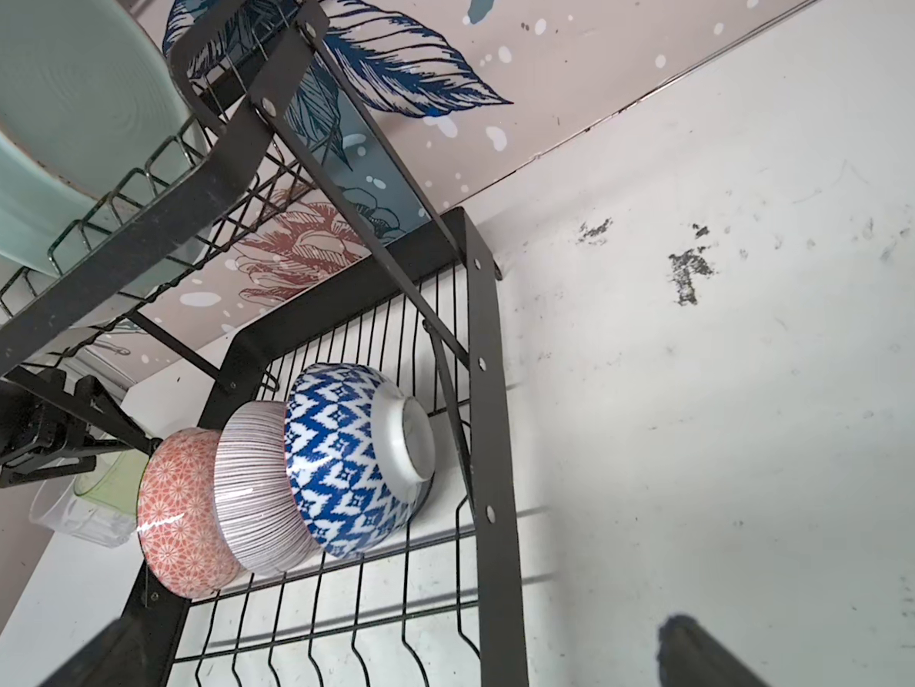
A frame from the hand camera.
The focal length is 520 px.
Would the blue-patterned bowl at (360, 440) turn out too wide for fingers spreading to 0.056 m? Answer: Yes
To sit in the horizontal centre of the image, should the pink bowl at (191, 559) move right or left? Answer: Right
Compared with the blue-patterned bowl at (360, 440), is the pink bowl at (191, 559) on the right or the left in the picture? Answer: Left
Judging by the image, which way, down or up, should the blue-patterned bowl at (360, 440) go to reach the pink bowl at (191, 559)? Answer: Down
